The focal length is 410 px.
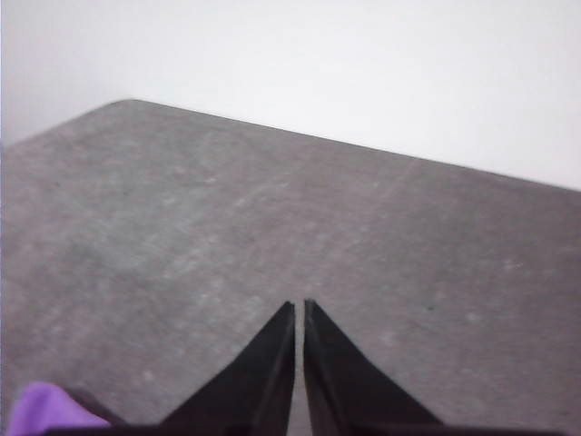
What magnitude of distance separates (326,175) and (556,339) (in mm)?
362

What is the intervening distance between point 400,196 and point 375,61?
0.209 meters

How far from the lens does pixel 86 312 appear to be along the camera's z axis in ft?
1.419

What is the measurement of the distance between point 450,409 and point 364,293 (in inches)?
5.37

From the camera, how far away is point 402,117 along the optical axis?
25.18 inches

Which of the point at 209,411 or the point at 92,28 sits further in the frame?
the point at 92,28

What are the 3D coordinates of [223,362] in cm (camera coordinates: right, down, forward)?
(-6.8, 13.3, 37.5)

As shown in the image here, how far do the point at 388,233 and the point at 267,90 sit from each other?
1.254 feet

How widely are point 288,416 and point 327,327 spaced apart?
2.3 cm

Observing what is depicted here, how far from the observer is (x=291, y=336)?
0.335ft

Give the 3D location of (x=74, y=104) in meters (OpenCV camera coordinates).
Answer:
(-0.566, -0.283, 1.046)

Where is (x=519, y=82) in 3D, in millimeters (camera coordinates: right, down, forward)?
(284, -173, 530)

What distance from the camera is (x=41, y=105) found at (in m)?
1.124

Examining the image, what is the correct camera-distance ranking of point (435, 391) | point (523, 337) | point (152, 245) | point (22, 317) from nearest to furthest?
1. point (435, 391)
2. point (523, 337)
3. point (22, 317)
4. point (152, 245)

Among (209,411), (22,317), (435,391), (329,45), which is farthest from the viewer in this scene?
(329,45)

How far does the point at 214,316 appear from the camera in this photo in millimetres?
420

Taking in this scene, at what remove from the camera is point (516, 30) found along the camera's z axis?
502 millimetres

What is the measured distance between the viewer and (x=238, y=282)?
457mm

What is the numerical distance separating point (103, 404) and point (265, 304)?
16.7cm

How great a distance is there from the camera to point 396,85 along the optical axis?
0.619 metres

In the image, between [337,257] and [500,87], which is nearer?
[337,257]

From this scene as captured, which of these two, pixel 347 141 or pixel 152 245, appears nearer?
pixel 152 245

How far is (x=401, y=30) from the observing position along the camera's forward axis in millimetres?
573
